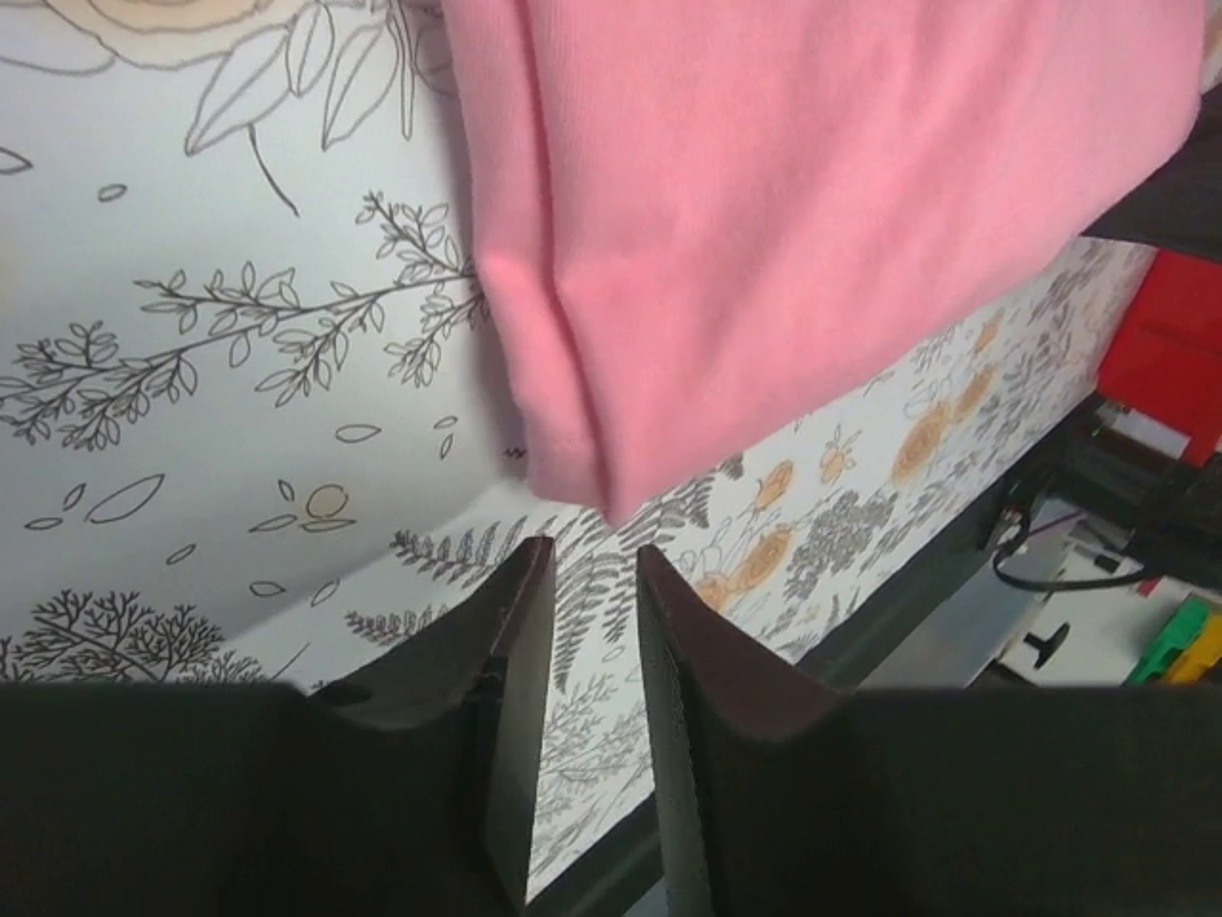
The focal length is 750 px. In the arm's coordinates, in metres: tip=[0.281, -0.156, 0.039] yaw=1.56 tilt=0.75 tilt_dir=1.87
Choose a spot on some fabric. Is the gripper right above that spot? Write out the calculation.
Fabric: at (697, 170)
Where the gripper would land: (511, 491)
Error right in the picture ≈ 0.027 m
Error up in the picture ≈ 0.068 m
Picture right, in the arm's axes = (cos(yaw), sin(yaw)) = (cos(1.56), sin(1.56)) = (0.011, 1.000)
Picture up, in the arm's axes = (-sin(yaw), cos(yaw)) = (-1.000, 0.011)
Move = error right * picture right + error up * picture up = 0.027 * (0.011, 1.000) + 0.068 * (-1.000, 0.011) = (-0.068, 0.028) m
Goal = tip + move = (0.281, -0.156) + (-0.068, 0.028) = (0.213, -0.128) m
Length of the move = sqrt((-0.068)^2 + 0.028^2) = 0.074 m
Lined up (within 0.02 m)? 0.074 >= 0.02, so no
